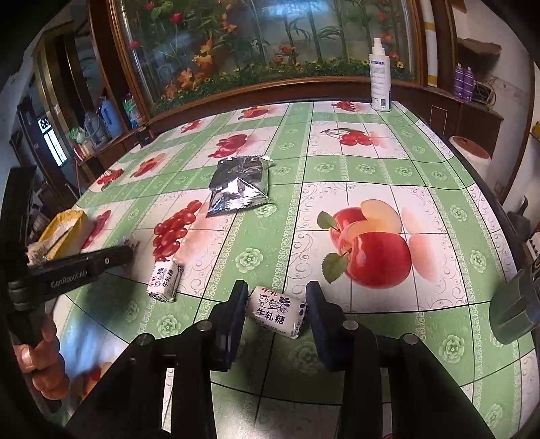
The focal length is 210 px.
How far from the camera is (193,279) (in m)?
0.158

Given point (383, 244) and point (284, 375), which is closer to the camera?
point (284, 375)

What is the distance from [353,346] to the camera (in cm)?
6.3

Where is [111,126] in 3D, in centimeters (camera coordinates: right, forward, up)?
(-132.3, 111.0, 85.8)

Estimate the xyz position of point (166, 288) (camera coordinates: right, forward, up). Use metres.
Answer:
(-0.084, 0.141, -0.043)

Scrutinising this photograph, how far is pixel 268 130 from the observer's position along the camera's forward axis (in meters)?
0.342

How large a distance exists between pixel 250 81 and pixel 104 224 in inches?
44.69

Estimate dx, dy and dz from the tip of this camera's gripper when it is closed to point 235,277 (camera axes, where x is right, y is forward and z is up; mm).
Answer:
(-32, 24, 2)

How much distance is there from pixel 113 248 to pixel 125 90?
1.694 m

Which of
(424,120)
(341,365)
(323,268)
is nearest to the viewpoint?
(341,365)

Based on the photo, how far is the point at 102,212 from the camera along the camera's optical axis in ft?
0.951

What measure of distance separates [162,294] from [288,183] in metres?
0.165

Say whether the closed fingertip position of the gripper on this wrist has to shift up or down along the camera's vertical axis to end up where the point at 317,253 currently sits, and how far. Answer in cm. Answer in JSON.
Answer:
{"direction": "up", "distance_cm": 2.1}

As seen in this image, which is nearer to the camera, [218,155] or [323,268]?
[323,268]

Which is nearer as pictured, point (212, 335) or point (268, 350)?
point (212, 335)

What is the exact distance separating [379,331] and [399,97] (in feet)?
4.082

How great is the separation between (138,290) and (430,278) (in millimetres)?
246

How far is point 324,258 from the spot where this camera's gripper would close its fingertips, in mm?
45

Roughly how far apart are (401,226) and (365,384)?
0.146 metres

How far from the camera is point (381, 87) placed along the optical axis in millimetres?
314

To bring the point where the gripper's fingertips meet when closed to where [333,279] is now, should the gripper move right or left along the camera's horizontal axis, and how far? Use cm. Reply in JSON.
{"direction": "right", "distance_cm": 3.9}

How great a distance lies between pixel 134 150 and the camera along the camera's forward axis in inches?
20.52

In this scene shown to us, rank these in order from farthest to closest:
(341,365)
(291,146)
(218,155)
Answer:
(218,155) → (291,146) → (341,365)

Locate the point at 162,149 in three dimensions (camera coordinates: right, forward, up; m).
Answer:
(-0.274, 0.423, 0.201)

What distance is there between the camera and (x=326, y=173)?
221mm

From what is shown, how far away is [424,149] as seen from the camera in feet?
0.756

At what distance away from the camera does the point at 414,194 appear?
0.177m
